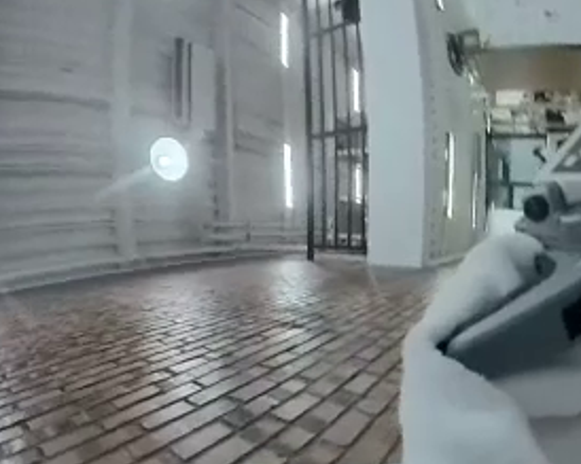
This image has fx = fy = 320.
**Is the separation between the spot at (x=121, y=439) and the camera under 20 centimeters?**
no

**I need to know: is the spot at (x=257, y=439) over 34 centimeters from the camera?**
yes

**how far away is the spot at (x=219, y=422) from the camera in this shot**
50.7 centimeters

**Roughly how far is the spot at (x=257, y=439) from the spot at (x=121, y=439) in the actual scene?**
25.2 centimeters

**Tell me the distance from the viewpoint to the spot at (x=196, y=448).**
42.6 centimeters

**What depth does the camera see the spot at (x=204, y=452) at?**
41.6 centimeters

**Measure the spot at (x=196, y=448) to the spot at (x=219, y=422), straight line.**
8.4 centimeters

